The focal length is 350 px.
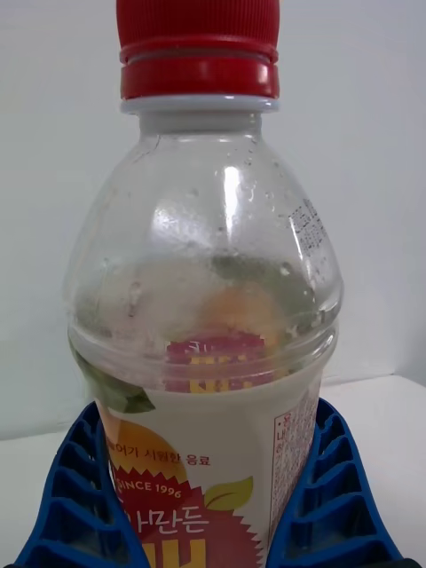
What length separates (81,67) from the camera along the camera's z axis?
1.263 feet

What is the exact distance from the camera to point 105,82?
1.315 feet

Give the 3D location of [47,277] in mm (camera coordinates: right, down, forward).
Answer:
(-205, -11, 433)

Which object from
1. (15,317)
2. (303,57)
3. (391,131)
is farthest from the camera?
(391,131)

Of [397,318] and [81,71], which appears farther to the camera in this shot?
[397,318]

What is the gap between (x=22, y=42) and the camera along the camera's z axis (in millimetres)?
353

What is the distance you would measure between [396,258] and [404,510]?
508 millimetres

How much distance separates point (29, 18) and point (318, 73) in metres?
0.396

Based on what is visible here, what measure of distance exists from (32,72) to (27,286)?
237 millimetres

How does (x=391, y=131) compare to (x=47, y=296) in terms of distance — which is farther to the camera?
(x=391, y=131)

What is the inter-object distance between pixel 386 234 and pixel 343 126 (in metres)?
0.267

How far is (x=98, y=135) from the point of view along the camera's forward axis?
1.359ft

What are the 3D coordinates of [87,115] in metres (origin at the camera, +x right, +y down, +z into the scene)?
(-0.144, -0.198, 0.402)

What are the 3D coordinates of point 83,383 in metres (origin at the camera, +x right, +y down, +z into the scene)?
(-0.183, 0.141, 0.498)

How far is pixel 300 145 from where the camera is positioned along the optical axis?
1.836 ft

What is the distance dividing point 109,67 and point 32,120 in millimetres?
108

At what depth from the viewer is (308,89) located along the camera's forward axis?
533mm

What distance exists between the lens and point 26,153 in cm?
38.4

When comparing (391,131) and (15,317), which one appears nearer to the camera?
(15,317)

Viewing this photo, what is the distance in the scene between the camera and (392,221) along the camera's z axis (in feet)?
2.421

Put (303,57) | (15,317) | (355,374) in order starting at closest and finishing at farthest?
1. (15,317)
2. (303,57)
3. (355,374)

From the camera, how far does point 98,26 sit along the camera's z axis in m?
0.380

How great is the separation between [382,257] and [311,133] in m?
0.343
